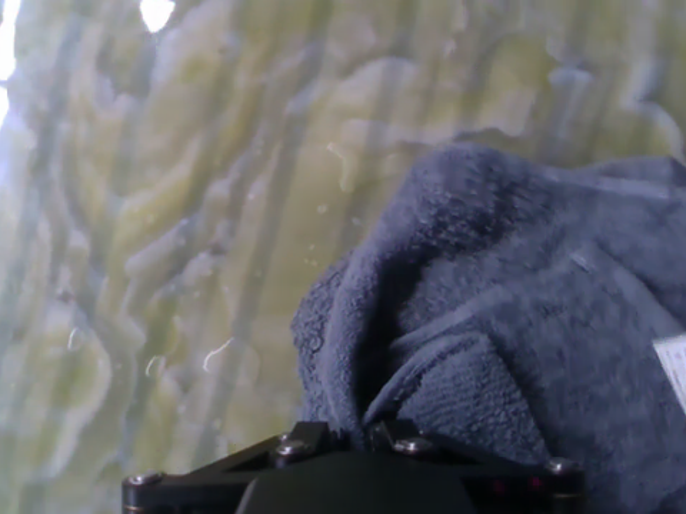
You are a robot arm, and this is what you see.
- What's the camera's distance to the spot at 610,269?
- About 22.9 centimeters.
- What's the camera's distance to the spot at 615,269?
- About 22.8 centimeters.
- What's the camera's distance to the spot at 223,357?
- About 32.6 centimeters.
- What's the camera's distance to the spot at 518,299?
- About 22.7 centimeters.
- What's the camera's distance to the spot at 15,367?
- About 34.0 centimeters.
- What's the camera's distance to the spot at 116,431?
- About 33.6 centimeters.
